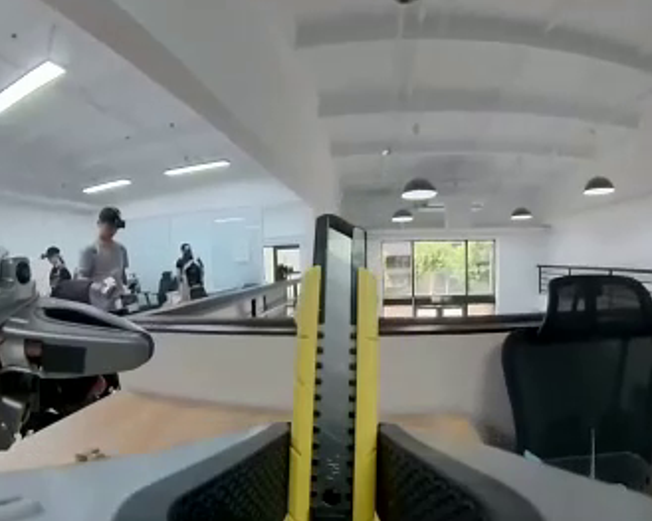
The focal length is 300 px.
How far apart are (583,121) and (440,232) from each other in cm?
366.6

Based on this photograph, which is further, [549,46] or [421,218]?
[421,218]

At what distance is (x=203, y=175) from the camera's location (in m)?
6.010

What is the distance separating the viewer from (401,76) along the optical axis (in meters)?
3.704

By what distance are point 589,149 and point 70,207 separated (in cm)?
1133.1

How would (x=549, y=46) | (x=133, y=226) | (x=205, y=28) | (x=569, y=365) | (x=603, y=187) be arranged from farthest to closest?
(x=133, y=226)
(x=603, y=187)
(x=549, y=46)
(x=205, y=28)
(x=569, y=365)

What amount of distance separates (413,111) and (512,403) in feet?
15.234

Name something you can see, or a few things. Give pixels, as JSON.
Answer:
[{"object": "utility knife", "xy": [329, 422]}]

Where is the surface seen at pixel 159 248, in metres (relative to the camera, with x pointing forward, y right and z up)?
(6.195, -3.665, 0.304)

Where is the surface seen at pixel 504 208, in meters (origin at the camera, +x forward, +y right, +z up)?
(6.334, 4.137, 1.266)

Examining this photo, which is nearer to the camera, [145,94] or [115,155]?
[145,94]

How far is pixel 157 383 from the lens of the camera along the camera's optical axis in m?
0.948

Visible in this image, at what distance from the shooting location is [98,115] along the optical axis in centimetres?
400.2

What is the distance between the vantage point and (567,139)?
15.274ft

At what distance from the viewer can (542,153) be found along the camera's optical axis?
492.9 cm

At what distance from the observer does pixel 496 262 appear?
6.379 meters

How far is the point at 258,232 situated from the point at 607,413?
19.270 ft

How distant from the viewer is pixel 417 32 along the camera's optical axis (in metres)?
2.837
